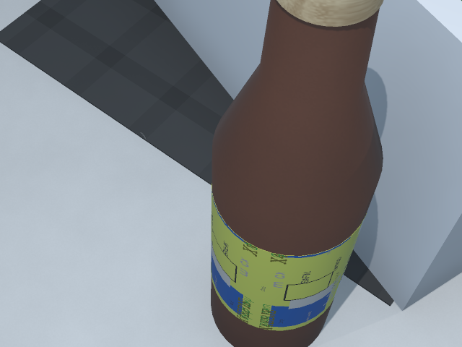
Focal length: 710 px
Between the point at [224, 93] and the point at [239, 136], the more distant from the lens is the point at [224, 93].
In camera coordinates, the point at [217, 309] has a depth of 340 mm.
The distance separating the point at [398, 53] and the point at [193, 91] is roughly 191 mm.
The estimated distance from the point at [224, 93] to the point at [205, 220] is 88 mm.
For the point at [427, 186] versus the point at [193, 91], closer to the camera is the point at [427, 186].
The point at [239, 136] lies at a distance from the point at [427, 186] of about 101 mm.
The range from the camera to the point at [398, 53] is 268 mm.
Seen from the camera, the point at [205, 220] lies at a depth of 392 mm.
